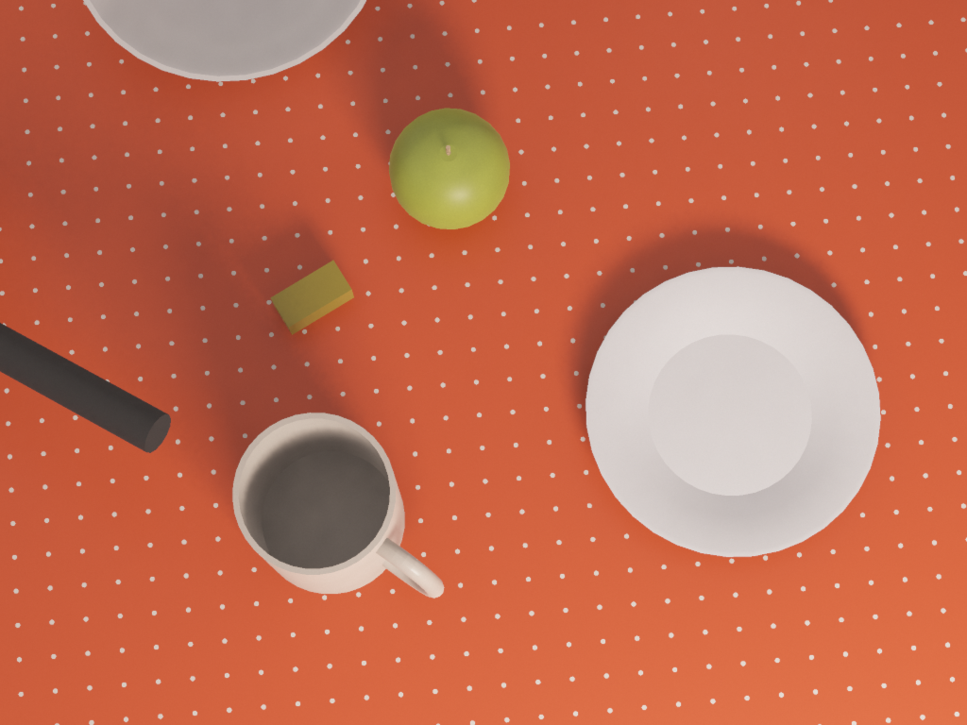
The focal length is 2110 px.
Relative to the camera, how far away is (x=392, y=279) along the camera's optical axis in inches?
46.63

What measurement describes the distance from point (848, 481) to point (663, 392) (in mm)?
112

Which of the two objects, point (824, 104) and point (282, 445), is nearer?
point (282, 445)

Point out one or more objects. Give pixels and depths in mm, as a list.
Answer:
- plate [733, 412]: 1165 mm

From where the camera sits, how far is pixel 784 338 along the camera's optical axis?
117.0 centimetres

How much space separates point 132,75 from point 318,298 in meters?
0.18

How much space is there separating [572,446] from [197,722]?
25.3 centimetres

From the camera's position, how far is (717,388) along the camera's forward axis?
3.832ft

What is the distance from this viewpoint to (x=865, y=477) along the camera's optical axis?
3.751 ft

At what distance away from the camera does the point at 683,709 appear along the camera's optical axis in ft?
3.73

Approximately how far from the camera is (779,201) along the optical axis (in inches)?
46.95

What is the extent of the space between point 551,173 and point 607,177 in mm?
32

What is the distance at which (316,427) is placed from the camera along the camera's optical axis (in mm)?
1081

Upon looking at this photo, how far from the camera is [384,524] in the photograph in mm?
1045

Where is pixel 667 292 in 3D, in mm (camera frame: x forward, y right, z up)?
(1164, 102, 39)

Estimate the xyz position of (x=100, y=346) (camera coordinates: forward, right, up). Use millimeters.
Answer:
(1177, -214, 9)
